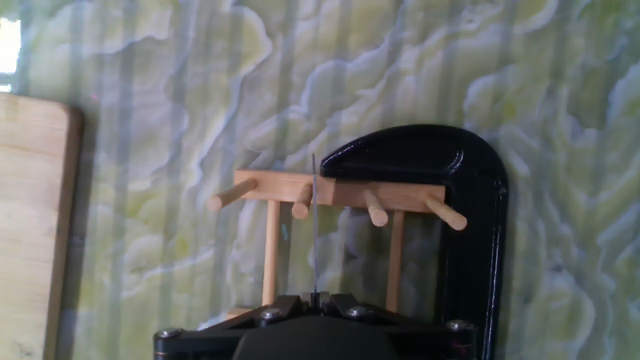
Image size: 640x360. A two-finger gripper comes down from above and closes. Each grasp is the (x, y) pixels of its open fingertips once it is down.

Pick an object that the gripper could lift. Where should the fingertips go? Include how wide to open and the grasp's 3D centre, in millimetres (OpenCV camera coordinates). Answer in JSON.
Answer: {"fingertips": [[451, 188], [451, 234]], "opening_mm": 29, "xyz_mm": [79, 22, 277]}

